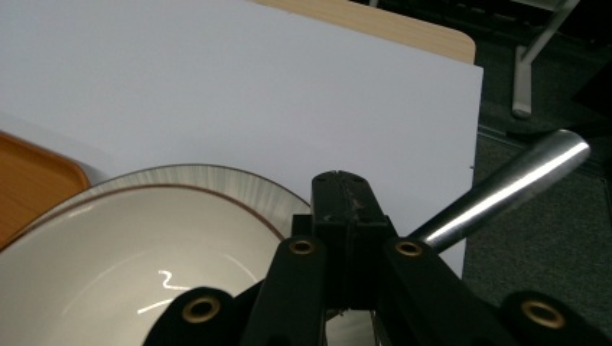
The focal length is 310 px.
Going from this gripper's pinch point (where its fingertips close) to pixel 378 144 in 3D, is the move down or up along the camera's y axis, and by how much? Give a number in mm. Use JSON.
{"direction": "up", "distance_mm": 27}

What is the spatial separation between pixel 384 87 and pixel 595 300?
1.040 meters

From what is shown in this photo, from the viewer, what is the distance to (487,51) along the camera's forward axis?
4.934 ft

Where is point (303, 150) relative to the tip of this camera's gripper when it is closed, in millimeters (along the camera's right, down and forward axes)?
(-10, -23, 114)

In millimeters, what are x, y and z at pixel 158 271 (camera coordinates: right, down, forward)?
(-58, 39, 123)

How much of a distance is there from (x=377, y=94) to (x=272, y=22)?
0.446ft

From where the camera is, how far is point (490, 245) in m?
0.944

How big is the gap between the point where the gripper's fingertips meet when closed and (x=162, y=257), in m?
0.071

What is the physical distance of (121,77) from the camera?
0.835 ft

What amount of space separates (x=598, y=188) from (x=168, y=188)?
56.91 inches

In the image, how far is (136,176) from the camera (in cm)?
16.4

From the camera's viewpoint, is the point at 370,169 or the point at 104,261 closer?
the point at 104,261

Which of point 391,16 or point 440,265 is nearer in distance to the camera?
point 440,265

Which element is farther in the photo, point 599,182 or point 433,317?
point 599,182

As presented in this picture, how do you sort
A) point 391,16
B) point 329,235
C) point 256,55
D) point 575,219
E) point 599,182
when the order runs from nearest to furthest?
point 329,235 < point 256,55 < point 391,16 < point 575,219 < point 599,182

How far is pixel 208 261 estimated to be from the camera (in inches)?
4.83

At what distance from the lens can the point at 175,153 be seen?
8.49 inches

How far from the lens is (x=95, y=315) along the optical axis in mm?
115

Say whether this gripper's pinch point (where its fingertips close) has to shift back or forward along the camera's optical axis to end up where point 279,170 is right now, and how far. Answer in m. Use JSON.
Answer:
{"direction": "forward", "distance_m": 0.103}

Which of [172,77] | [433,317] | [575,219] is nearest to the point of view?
[433,317]

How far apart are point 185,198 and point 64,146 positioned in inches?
6.14

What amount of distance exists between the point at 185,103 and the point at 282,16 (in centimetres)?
15.0

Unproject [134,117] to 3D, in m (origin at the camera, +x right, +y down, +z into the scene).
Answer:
(-0.126, -0.041, 0.231)

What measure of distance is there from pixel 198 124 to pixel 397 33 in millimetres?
253

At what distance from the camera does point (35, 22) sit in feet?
0.944

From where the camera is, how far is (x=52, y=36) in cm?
27.9

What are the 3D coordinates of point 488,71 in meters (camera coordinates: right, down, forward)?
(0.834, -0.463, 1.420)
